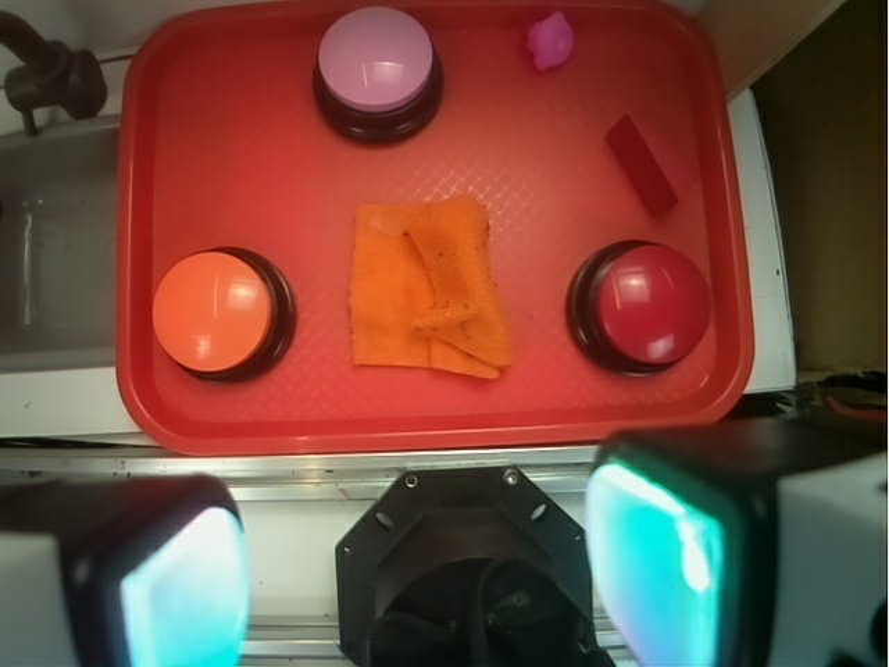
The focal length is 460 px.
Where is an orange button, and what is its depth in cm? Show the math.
Pixel: (211, 299)
Edge pixels: (172, 358), (249, 266)
Span in pixels = sqrt((249 - 172)**2 + (358 - 266)**2) = 120 px
Physical span ~ 6.9 cm
Distance from the camera = focal length * physical span / span in pixels = 460 * 6.9 / 120 = 26.4 cm
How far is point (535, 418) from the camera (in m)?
0.29
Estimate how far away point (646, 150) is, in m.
0.28
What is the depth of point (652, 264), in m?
0.27
